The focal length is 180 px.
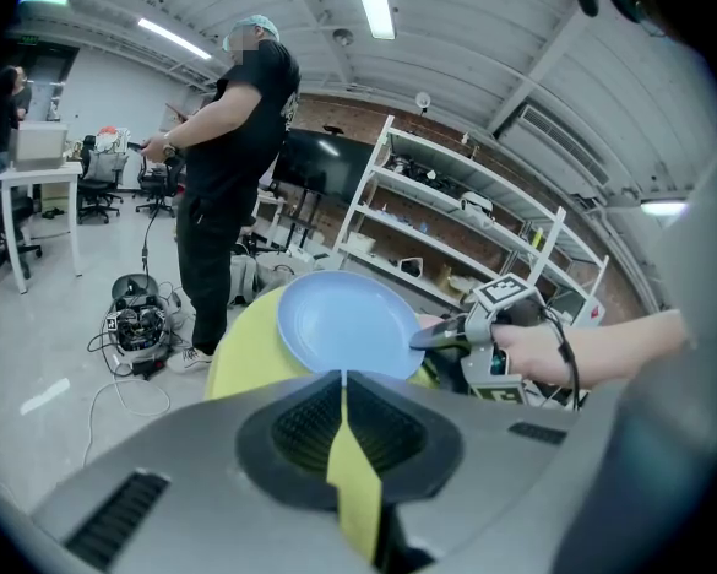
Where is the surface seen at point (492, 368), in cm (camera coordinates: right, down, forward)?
(14.4, 8.7, 16.8)

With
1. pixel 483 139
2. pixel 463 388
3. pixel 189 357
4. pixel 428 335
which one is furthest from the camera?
pixel 483 139

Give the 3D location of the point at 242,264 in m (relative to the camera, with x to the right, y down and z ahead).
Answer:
(-0.776, -0.150, 1.092)

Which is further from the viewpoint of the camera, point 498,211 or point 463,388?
point 498,211

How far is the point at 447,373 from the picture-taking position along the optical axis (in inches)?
9.37

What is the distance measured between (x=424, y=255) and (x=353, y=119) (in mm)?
2076

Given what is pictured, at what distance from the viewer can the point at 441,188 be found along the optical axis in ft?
5.03

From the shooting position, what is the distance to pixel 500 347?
18.9 centimetres

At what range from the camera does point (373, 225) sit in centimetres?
230.0

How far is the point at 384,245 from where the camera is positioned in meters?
2.34

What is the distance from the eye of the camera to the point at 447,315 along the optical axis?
1657 millimetres

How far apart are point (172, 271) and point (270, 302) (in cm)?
163.7

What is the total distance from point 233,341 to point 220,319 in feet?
2.28

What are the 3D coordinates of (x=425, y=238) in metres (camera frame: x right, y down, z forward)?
(0.630, -0.446, 1.648)

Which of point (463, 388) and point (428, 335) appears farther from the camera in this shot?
point (428, 335)

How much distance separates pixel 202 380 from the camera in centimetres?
65.6

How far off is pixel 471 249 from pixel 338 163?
1.88 metres

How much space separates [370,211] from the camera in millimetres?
1702

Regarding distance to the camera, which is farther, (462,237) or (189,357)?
(462,237)

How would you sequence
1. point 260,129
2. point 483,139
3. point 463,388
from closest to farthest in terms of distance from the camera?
point 463,388 < point 260,129 < point 483,139

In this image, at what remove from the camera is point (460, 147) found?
1815mm

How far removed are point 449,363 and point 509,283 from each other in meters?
0.14

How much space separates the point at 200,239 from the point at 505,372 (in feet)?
2.64
